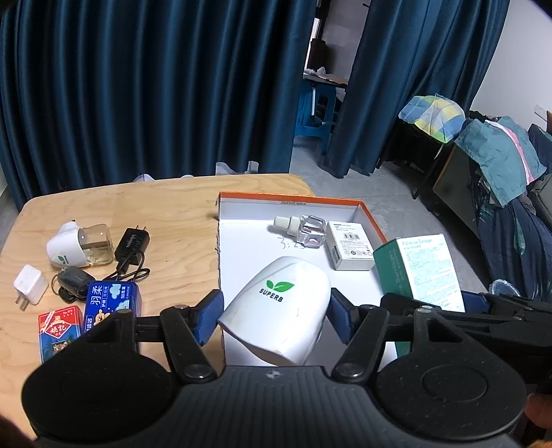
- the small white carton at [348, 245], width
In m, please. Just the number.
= 0.068
